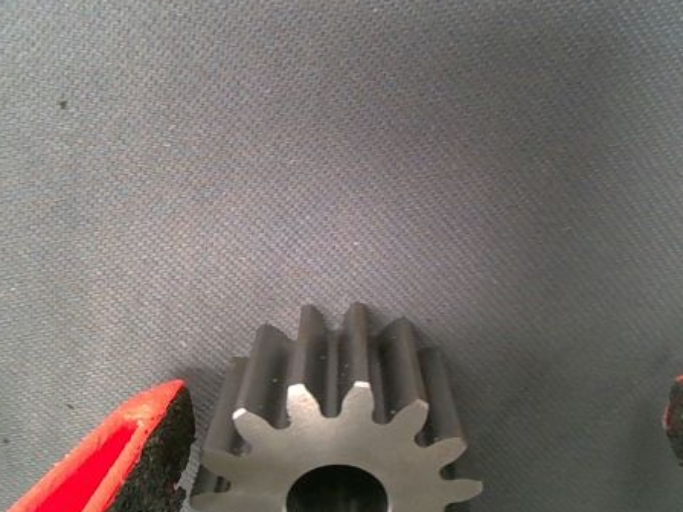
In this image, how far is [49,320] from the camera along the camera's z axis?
10.1cm

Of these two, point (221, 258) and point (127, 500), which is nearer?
point (127, 500)

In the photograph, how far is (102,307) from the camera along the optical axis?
0.100 metres

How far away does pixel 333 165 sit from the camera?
92 mm

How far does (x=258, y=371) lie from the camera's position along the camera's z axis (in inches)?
3.39

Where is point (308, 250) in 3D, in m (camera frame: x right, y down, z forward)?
(-0.005, -0.001, 0.097)

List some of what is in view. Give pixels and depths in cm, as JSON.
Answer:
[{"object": "dark mat", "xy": [494, 116], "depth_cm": 8.9}, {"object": "planetary gear", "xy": [337, 496], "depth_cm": 8.9}]

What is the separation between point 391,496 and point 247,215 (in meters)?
0.047

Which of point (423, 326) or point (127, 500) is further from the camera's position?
point (423, 326)

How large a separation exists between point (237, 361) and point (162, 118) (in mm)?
41

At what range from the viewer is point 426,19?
85 millimetres

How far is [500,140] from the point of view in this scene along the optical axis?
0.090m

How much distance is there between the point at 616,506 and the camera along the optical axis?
0.113 metres

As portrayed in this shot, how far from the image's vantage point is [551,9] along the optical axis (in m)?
0.084

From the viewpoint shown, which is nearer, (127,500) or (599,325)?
(127,500)

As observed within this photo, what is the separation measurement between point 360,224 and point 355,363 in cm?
2.4

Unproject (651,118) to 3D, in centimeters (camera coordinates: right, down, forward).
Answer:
(4.8, -2.2, 8.9)

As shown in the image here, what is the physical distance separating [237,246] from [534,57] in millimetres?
54
